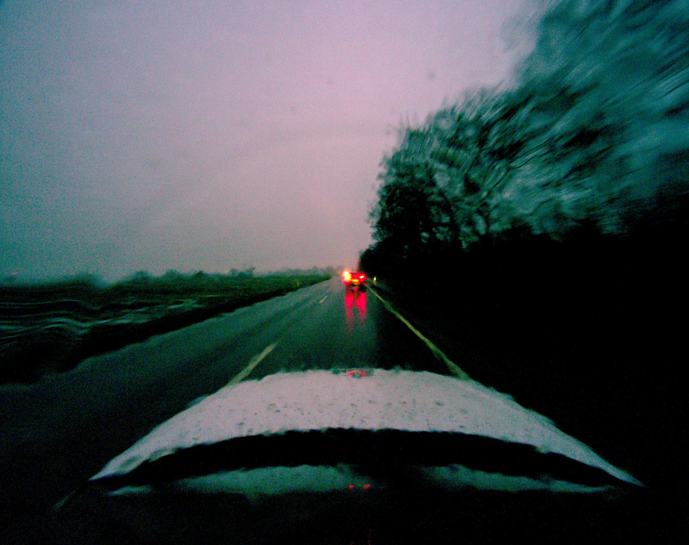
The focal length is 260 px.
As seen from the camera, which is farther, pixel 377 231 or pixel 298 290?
pixel 377 231

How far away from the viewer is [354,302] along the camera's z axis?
21209 mm

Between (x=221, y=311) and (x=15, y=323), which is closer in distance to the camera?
(x=221, y=311)

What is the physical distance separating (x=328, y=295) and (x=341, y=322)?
30.5 feet

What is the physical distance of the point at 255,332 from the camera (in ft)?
22.1

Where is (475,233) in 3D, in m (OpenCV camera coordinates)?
(9.54, -2.76, 19.49)

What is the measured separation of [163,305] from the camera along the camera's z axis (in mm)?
24250

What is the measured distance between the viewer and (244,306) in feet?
46.1

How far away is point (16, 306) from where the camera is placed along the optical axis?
28.1 meters

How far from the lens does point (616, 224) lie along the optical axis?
7.95 metres

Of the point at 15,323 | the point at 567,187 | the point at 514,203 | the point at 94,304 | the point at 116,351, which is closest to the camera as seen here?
the point at 116,351

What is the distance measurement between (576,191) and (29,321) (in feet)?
105

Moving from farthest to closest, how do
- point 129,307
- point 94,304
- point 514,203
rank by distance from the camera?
point 94,304
point 129,307
point 514,203

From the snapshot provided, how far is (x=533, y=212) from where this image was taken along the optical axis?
12.4m

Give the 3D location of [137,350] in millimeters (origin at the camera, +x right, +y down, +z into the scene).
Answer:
(-4884, 1806, 5930)

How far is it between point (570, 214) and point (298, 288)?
78.5 ft

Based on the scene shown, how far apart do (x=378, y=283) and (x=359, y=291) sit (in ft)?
25.0

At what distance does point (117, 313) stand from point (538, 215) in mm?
28726

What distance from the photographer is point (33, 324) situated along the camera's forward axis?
16298mm

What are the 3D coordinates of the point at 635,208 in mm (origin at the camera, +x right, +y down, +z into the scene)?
(7076, -1526, 6362)

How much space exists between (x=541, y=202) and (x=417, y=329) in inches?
297

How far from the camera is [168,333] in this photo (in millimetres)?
7500
